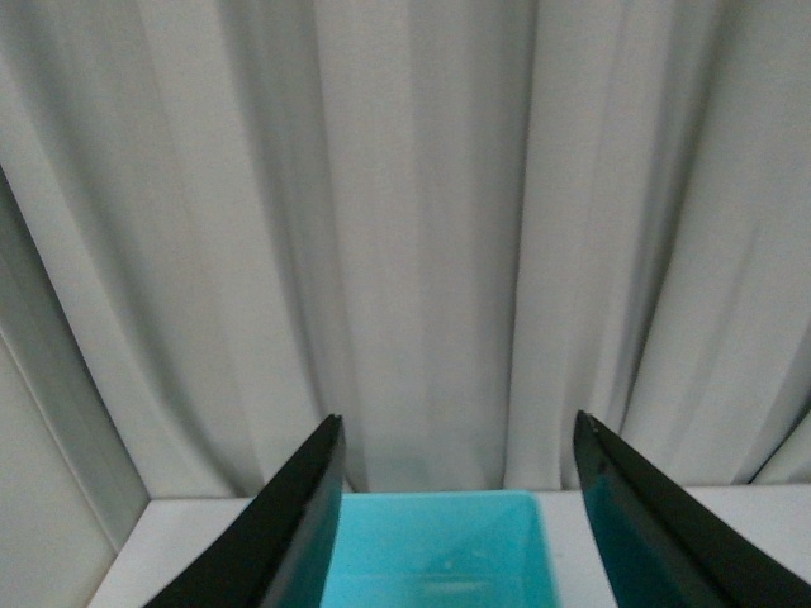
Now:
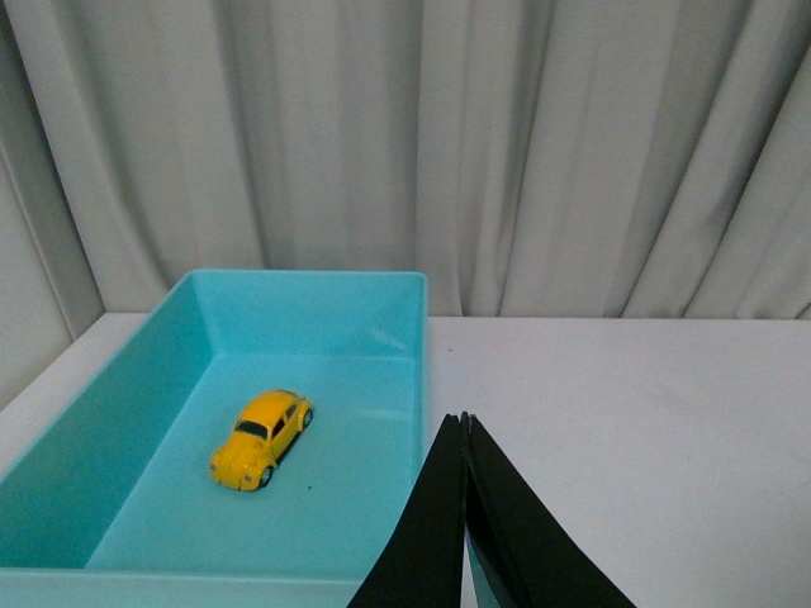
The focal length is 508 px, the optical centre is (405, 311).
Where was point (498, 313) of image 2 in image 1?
hidden
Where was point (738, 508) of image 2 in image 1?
out of view
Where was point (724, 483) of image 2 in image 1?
out of view
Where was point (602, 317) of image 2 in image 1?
[733, 485]
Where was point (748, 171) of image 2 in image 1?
out of view
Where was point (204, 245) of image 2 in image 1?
[260, 442]
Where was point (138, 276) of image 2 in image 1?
[185, 469]
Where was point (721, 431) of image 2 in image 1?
out of view
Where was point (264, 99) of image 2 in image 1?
[326, 291]
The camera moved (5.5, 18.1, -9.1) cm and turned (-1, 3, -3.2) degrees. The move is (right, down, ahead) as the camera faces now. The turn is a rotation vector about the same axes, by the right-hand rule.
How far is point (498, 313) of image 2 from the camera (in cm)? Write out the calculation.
Match in image 1: hidden, so can't triangulate
Estimated depth ≈ 64.0 cm
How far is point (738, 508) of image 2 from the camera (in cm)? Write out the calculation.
Match in image 1: out of view, so can't triangulate
Estimated depth ≈ 39.9 cm
